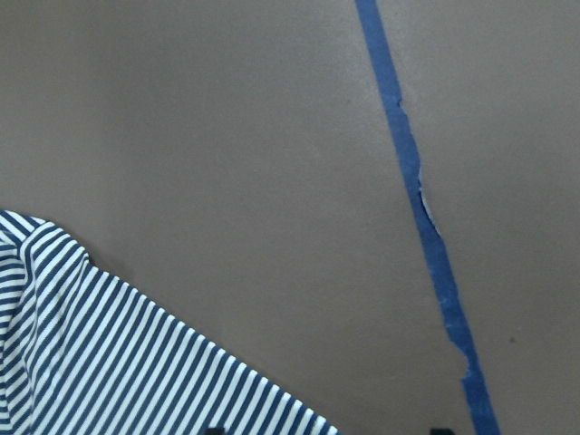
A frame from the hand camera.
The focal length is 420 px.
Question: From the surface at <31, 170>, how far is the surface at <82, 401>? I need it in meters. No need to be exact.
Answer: 0.13 m

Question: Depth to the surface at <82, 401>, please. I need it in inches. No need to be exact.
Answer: 8 in

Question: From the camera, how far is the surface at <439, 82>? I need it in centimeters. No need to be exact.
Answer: 21 cm

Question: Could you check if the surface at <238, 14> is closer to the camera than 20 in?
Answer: yes

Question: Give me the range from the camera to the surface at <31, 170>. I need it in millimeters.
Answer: 241 mm

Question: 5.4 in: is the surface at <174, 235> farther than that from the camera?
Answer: yes

